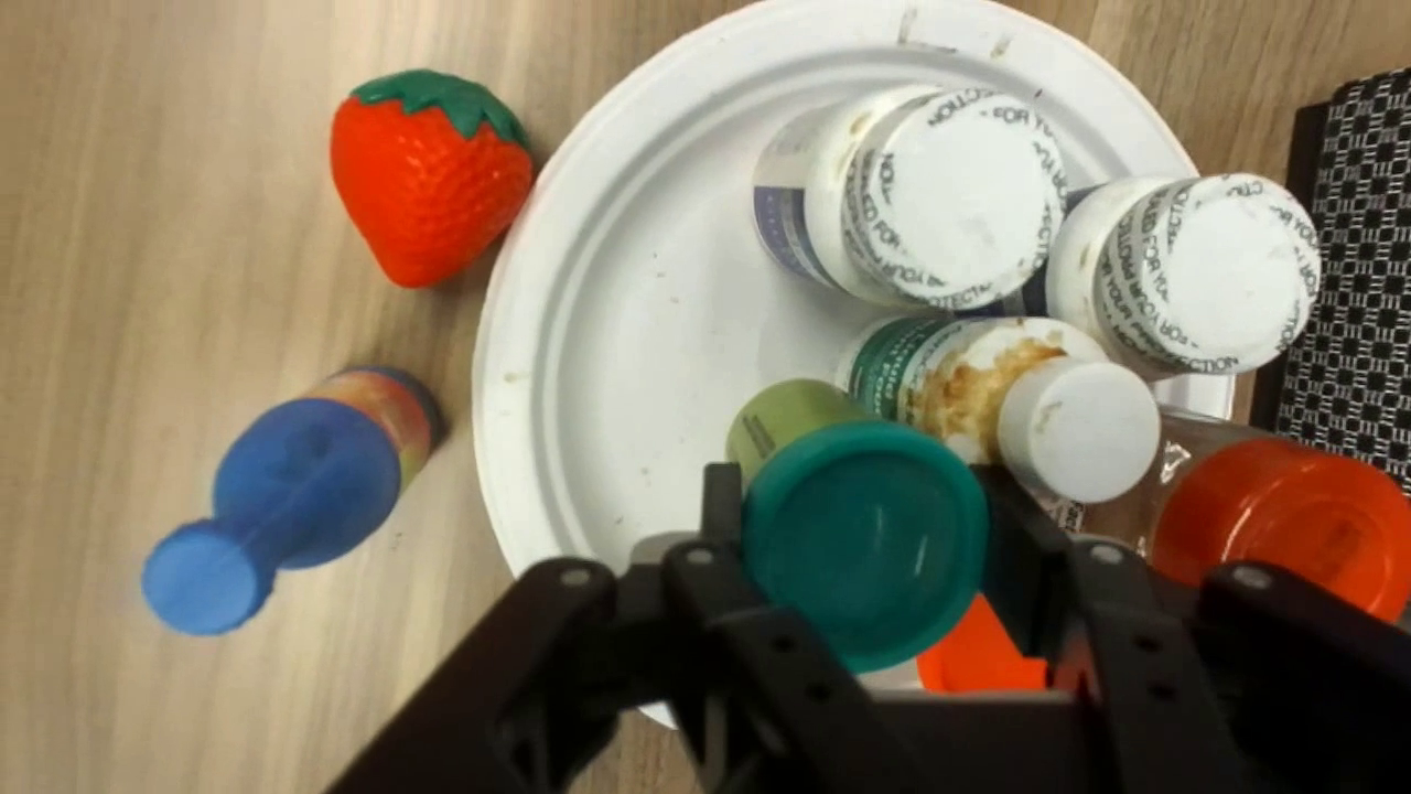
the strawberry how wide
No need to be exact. 4 centimetres
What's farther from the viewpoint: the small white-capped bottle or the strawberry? The strawberry
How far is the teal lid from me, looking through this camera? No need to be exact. 16 centimetres
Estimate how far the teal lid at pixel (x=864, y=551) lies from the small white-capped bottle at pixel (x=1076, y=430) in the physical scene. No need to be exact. 5 centimetres
